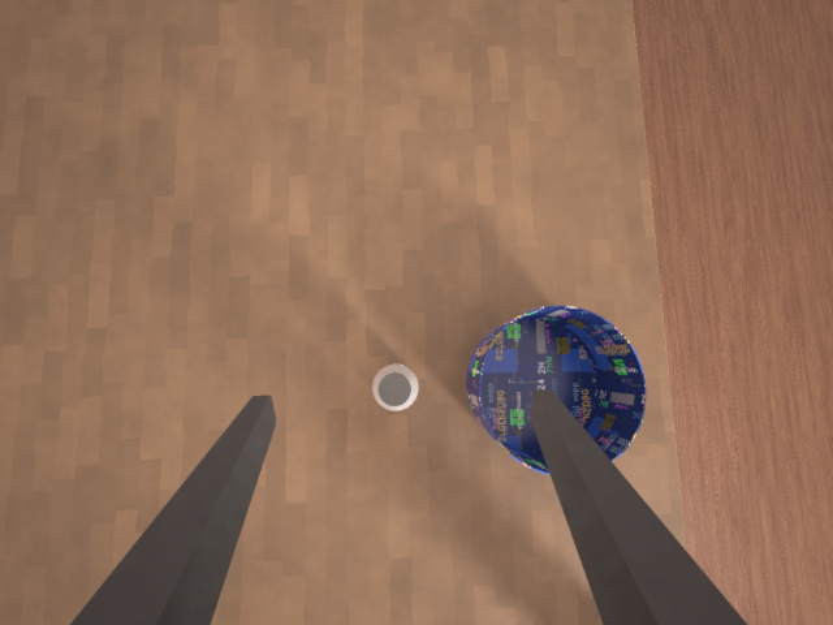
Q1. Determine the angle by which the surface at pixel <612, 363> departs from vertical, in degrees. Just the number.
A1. 1

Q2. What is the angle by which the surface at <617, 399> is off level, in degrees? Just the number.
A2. 89

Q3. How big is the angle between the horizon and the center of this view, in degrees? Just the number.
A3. 83

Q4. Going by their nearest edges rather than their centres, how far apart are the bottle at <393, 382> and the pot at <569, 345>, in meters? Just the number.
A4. 0.057

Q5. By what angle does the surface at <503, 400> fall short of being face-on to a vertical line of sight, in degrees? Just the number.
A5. 0

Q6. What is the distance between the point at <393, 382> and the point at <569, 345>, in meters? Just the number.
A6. 0.240

